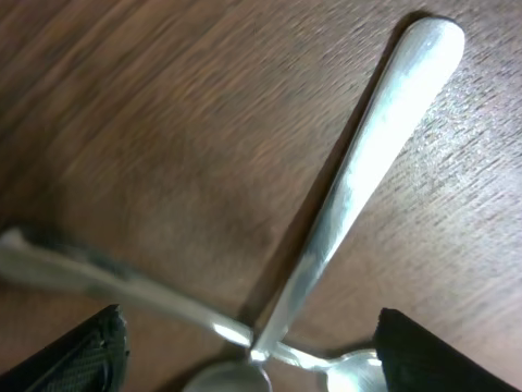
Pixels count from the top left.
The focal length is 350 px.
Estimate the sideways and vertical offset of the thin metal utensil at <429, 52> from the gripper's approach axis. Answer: 4.7 centimeters to the right, 6.7 centimeters up
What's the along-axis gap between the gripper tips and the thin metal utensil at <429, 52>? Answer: 2.8 centimeters
